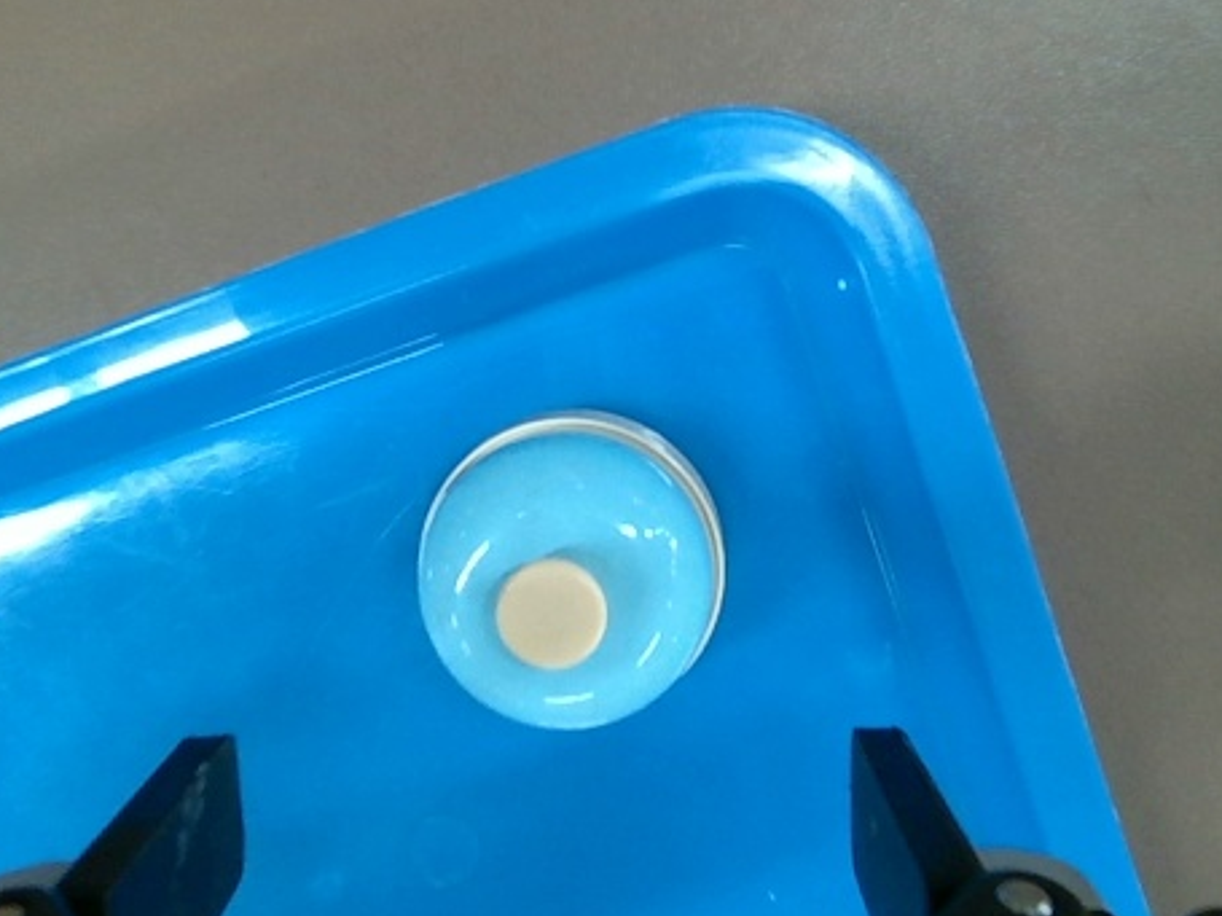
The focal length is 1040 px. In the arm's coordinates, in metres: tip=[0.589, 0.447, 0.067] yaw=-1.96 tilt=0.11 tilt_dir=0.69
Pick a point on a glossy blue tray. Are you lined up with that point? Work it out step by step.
Glossy blue tray: pixel (930, 345)
Going straight down, the gripper lands at: (569, 684)
Error right in the picture ≈ 0.067 m
Error up in the picture ≈ 0.062 m
Picture right, in the arm's axes = (cos(yaw), sin(yaw)) = (cos(-1.96), sin(-1.96)) = (-0.379, -0.925)
Picture up, in the arm's axes = (-sin(yaw), cos(yaw)) = (0.925, -0.379)
Move = error right × picture right + error up × picture up = 0.067 × (-0.379, -0.925) + 0.062 × (0.925, -0.379) = (0.032, -0.085) m
New position = tip + move = (0.589, 0.447) + (0.032, -0.085) = (0.621, 0.362) m
Length of the move = √(0.032² + (-0.085)²) = 0.091 m
Lined up (within 0.02 m)? 0.091 ≥ 0.02, so no
